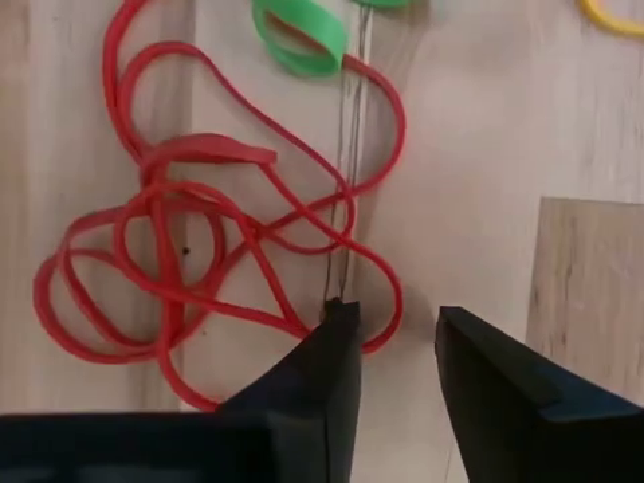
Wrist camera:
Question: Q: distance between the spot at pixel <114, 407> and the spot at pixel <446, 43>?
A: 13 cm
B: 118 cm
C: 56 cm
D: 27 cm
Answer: A: 13 cm

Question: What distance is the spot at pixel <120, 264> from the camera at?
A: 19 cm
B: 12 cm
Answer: B: 12 cm

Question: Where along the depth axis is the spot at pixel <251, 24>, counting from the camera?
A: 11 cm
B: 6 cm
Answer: A: 11 cm

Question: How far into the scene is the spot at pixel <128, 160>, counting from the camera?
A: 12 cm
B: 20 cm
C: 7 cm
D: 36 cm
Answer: A: 12 cm

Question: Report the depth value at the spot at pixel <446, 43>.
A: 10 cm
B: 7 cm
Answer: A: 10 cm

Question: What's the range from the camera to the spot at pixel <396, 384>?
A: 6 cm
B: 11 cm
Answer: B: 11 cm

